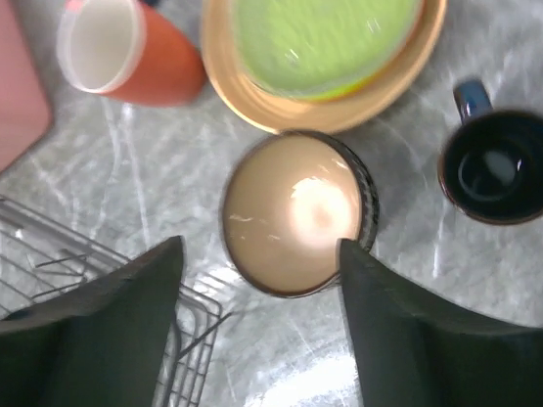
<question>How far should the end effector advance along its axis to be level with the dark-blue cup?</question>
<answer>Still 0.102 m.</answer>
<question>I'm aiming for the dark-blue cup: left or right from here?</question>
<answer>Right, as far as I can tell.</answer>
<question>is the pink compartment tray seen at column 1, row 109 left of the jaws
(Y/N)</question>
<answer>Y</answer>
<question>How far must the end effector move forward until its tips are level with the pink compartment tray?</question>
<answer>About 0.247 m along the axis.</answer>
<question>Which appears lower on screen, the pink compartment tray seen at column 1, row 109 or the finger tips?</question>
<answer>The finger tips are lower in the shot.</answer>
